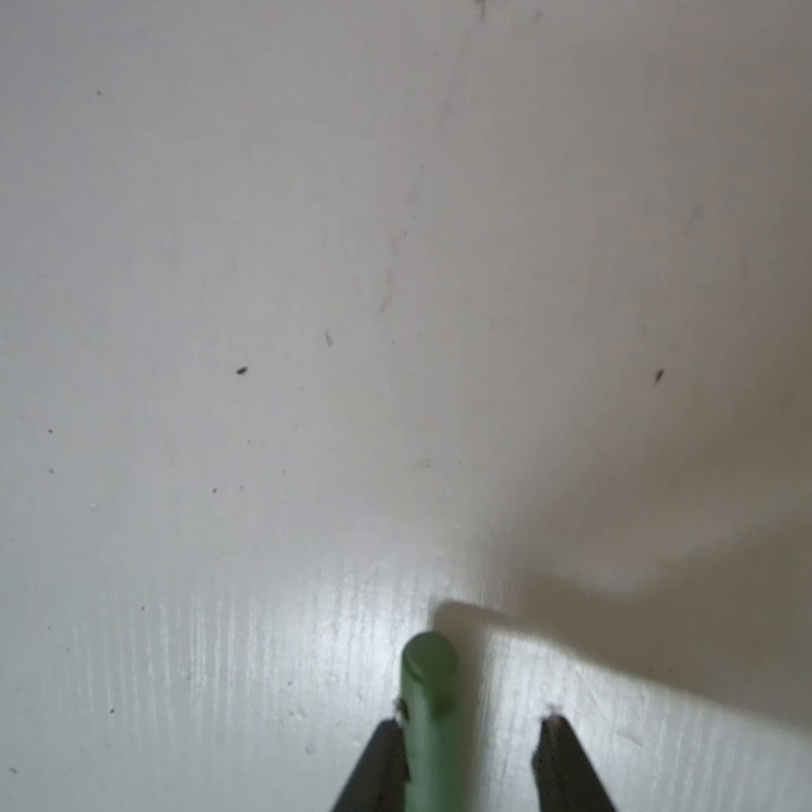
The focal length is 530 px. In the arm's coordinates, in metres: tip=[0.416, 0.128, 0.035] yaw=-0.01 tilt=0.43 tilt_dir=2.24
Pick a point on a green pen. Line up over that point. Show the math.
Green pen: pixel (431, 699)
Spot straight below the gripper: (495, 675)
Gap right in the picture ≈ -0.013 m
Gap up in the picture ≈ -0.003 m
Picture right, in the arm's axes = (cos(yaw), sin(yaw)) = (cos(-0.01), sin(-0.01)) = (1.000, -0.010)
Picture up, in the arm's axes = (-sin(yaw), cos(yaw)) = (0.010, 1.000)
Move = gap right × picture right + gap up × picture up = -0.013 × (1.000, -0.010) + (-0.003) × (0.010, 1.000) = (-0.013, -0.003) m
Target = tip + move = (0.416, 0.128) + (-0.013, -0.003) = (0.403, 0.125) m
Distance to move = √((-0.013)² + (-0.003)²) = 0.013 m
Lined up to begin with (within 0.02 m)? 0.013 < 0.02, so yes
